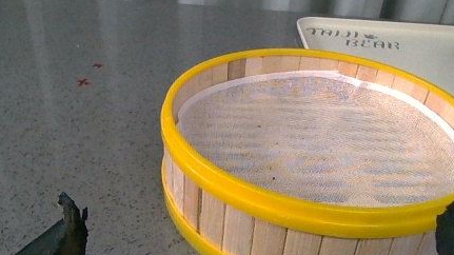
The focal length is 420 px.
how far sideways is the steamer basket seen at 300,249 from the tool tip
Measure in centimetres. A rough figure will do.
Right by 3 centimetres.
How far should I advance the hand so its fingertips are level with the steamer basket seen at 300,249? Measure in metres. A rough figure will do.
0.08 metres.
